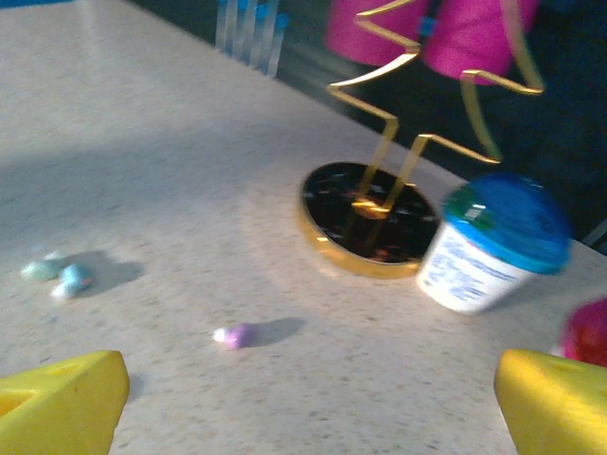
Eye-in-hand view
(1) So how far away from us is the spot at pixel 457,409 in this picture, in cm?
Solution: 28 cm
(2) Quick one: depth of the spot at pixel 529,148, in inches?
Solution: 17 in
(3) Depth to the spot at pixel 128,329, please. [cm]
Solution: 27 cm
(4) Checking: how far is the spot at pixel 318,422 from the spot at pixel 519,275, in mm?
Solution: 186 mm
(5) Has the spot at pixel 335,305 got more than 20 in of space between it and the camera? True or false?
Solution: False
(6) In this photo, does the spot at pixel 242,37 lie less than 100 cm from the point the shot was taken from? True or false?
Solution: True
